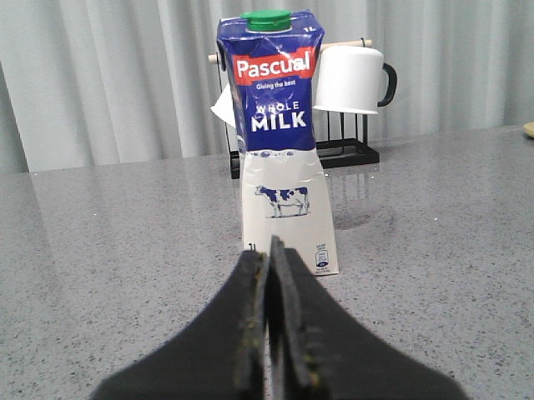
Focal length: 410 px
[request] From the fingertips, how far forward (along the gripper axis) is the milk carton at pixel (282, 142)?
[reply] 173 millimeters
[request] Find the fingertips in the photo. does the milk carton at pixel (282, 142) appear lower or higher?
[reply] Higher
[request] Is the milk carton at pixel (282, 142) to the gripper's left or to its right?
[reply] Right
